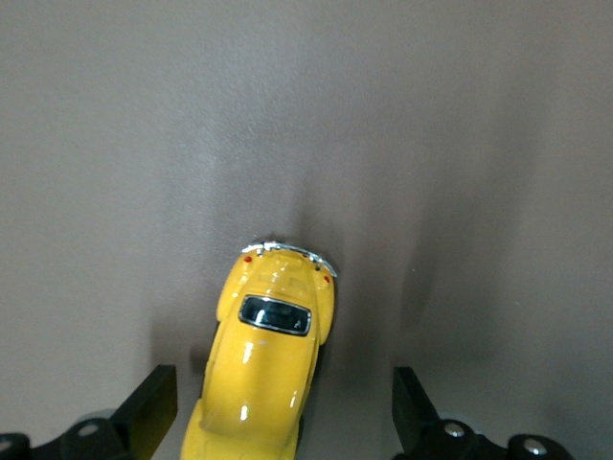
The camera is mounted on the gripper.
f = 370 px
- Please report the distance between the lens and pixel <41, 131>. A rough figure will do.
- 145 millimeters
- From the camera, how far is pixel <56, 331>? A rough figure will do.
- 154 millimeters
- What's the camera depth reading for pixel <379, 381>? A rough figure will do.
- 158 millimeters
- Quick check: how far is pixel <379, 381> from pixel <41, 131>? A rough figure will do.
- 171 millimeters
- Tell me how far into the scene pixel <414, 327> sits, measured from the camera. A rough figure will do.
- 156 millimeters
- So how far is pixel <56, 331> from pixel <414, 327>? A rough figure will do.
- 150 millimeters
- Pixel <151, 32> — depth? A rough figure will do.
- 141 millimeters
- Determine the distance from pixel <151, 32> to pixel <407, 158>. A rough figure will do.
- 111 millimeters
